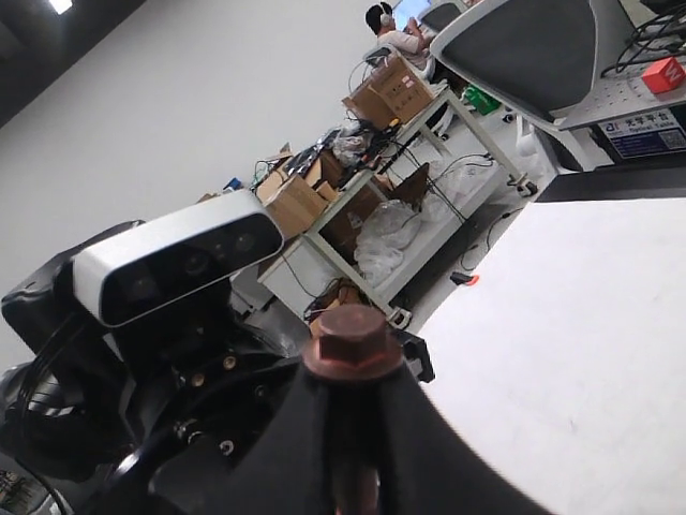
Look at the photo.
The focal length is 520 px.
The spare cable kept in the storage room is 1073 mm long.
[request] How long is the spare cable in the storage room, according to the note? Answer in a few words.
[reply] 1073 mm long
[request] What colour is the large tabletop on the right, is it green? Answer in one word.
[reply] White
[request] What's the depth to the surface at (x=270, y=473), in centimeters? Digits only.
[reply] 7.5
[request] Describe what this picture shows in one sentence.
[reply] A tilted view of a workspace shows black robot parts with a silver camera beside a white tabletop, with a cluttered shelf of cardboard boxes and a seated person in the background.
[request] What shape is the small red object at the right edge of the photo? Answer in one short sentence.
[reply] It is shaped like a cube.
